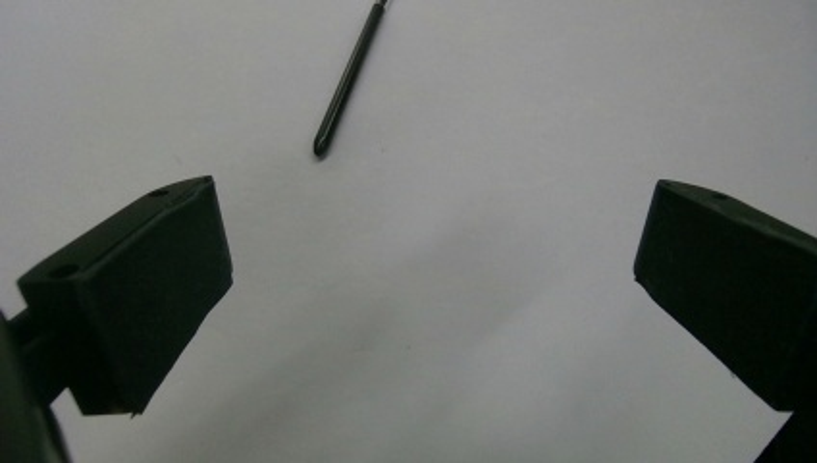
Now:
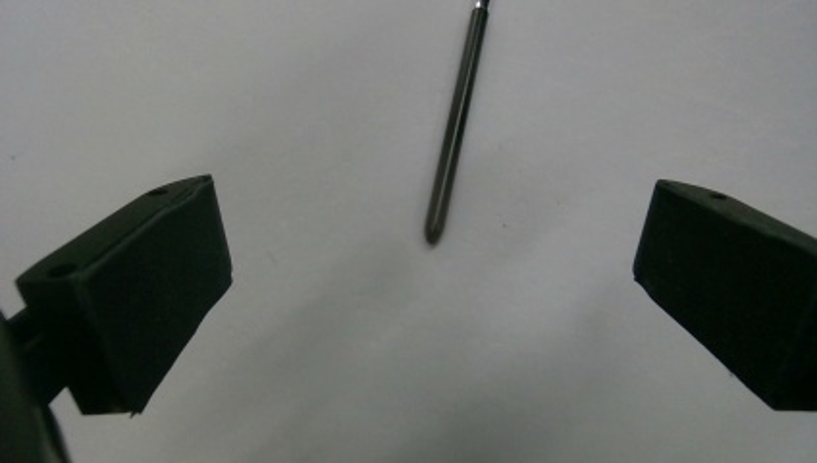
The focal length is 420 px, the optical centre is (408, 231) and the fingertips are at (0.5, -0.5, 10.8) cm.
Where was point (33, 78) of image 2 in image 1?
out of view
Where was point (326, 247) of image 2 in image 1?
[224, 153]
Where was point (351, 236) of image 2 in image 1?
[248, 146]
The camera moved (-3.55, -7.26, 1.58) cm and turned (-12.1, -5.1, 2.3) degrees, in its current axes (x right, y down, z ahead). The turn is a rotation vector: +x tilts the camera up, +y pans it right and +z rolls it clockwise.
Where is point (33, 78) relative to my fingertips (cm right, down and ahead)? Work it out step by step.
Match in image 1: out of view, so can't triangulate
Estimated depth: about 17.0 cm
Right of the camera: about -15.3 cm
Down from the camera: about -6.3 cm
From the fingertips = (right, down, depth) - fingertips = (-15.3, -6.3, 17.0) - (0.5, -0.5, 10.8) = (-15.8, -5.8, 6.2) cm
Would the fingertips close on that exact spot? no
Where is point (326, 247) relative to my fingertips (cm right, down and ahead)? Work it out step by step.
Match in image 1: (224, 153)
Lens distortion: small
Corrected for the turn = (224, 153) rotated by (12.1, 5.1, -2.3) degrees = (253, 68)
Disparity in y = 68 - 247 = -179 px
Pixels from centre = 68 - 231 = -163 px
Depth = (focal length * move down - pixels from centre * move ahead) / disparity = (420 * (-7.26) - (-163) * 1.58) / (-179) = (-3049.2 - (-257.54)) / (-179) = -2791.66 / (-179) = 15.6 cm
Right of the camera = (x - centre x) * depth / focal length = (326 - 408) * 15.6 / 420 = -3.0 cm
Down from the camera = (y - centre y) * depth / focal length = (247 - 231) * 15.6 / 420 = 0.6 cm
From the fingertips = (right, down, depth) - fingertips = (-3.0, 0.6, 15.6) - (0.5, -0.5, 10.8) = (-3.5, 1.1, 4.8) cm
Would the fingertips close on that exact spot? no
